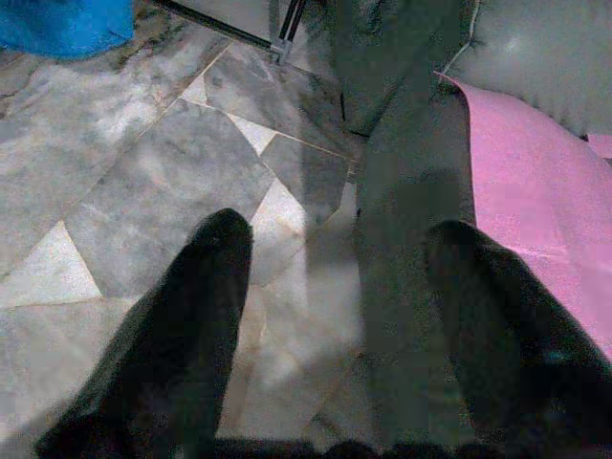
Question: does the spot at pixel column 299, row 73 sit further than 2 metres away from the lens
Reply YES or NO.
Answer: NO

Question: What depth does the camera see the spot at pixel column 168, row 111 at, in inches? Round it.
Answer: Close to 36 inches.

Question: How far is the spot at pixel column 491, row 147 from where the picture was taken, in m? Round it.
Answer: Depth: 0.54 metres.

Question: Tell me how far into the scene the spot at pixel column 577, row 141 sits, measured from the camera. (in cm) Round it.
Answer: Close to 67 centimetres.

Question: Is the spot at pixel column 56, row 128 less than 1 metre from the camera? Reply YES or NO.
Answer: YES

